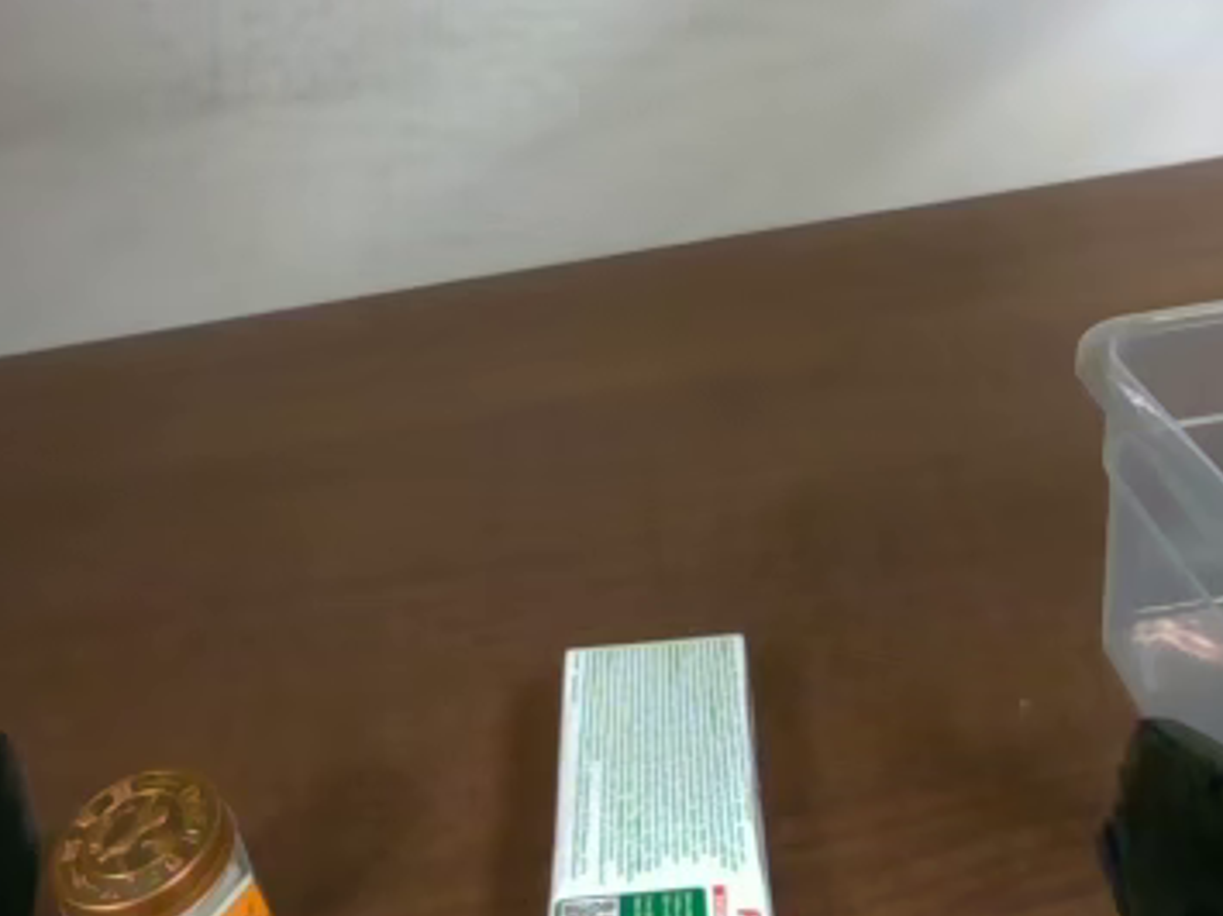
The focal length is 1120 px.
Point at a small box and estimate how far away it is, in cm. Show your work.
Pixel: (659, 890)
Opposite edges: (556, 821), (759, 821)
Size in the image = 759 - 556 = 203 px
Actual size: about 4.8 cm
Distance = focal length * actual size / size in the image = 1120 * 4.8 / 203 = 26.5 cm
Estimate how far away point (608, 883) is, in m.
0.250
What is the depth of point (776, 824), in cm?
29.0
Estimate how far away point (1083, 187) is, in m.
0.620
